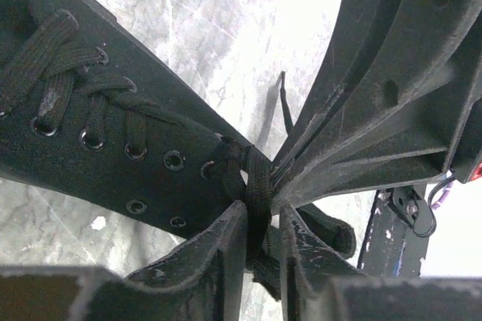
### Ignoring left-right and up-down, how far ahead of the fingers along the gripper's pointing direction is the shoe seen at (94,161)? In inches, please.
0.4 inches.

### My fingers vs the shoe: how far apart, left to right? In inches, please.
2.6 inches to the left.

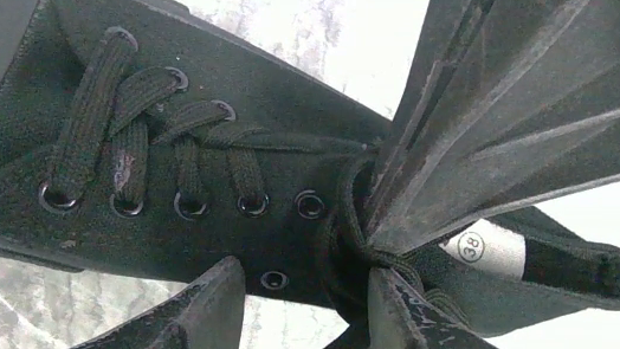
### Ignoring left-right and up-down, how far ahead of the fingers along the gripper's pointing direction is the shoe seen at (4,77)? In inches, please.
0.8 inches.

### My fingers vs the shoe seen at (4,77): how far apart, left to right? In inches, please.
2.8 inches to the left.

